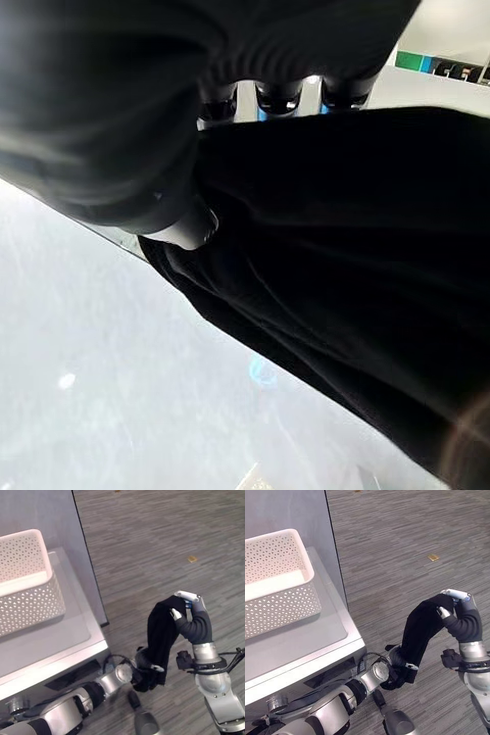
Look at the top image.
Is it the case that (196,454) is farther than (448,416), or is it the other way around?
(196,454)

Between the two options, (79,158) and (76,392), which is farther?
(76,392)

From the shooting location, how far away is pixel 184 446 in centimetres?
67.9

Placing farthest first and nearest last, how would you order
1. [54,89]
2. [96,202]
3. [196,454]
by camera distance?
[196,454] > [96,202] > [54,89]

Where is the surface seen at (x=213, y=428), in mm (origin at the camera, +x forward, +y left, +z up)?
(683, 67, -398)

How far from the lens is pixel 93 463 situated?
675mm

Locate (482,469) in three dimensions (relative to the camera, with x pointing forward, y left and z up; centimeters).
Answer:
(8.4, -6.4, -6.1)

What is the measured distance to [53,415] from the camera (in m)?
0.718

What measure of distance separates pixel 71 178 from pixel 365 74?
92mm

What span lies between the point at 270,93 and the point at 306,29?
0.119ft

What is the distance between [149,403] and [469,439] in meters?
0.765

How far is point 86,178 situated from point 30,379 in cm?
91.3

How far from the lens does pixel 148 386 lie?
29.19 inches

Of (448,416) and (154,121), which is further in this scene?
(448,416)

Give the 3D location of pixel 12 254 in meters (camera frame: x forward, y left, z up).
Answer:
(0.901, 0.645, -0.028)

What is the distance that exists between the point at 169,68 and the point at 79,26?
1.5cm

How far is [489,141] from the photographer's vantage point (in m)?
0.090

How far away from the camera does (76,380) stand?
2.445ft

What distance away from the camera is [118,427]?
0.706 m

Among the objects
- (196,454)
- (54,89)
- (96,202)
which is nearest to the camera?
(54,89)

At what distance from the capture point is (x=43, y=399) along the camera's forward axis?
737 millimetres

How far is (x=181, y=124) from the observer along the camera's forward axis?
73 millimetres

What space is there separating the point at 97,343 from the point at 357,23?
2.778ft
